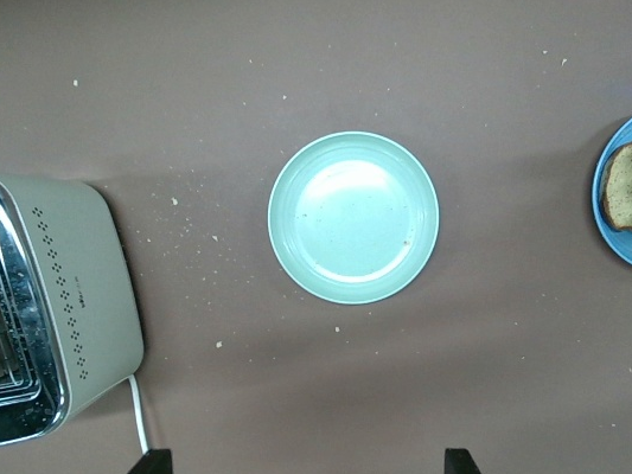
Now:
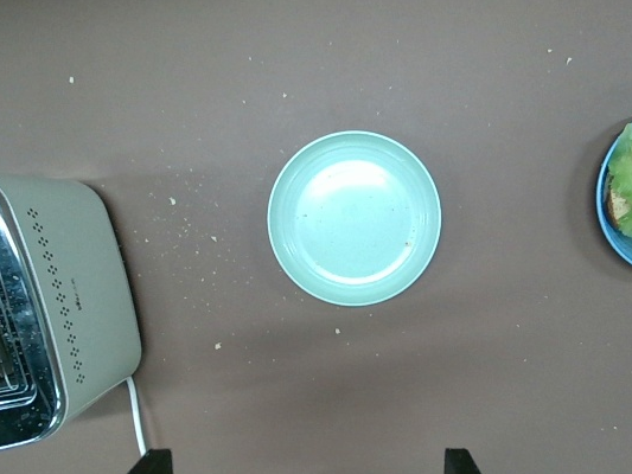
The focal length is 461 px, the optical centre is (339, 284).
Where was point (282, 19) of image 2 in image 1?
[282, 22]
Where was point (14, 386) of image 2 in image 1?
[19, 382]
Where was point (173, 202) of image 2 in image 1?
[175, 202]
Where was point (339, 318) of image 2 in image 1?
[339, 316]
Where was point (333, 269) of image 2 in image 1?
[333, 268]
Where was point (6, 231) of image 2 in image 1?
[12, 229]
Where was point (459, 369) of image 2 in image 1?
[458, 366]
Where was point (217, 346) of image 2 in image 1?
[218, 345]
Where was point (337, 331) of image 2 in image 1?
[336, 329]
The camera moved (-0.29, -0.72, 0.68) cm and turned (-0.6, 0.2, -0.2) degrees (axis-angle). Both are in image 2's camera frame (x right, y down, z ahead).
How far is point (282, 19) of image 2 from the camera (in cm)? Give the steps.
Match in image 1: (282, 22)
Lens distortion: small
With the camera's turn undone = (282, 22) rotated by (0.6, -0.2, 0.2) degrees = (281, 15)
Shift in y = 15 - 19 = -4 px, too small to triangulate
Depth: about 51.0 cm
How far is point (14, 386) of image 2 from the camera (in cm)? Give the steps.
Match in image 1: (19, 382)
Lens distortion: small
With the camera's turn undone = (19, 382) rotated by (0.6, -0.2, 0.2) degrees = (17, 376)
Shift in y = 376 - 386 = -10 px
Pixels from centre = 376 - 284 = 92 px
Depth = (focal length * move down - pixels from centre * move ahead) / shift = (461 * (-0.72) - 92 * 0.68) / (-10) = (-331.92 - 62.56) / (-10) = -394.48 / (-10) = 39.4 cm
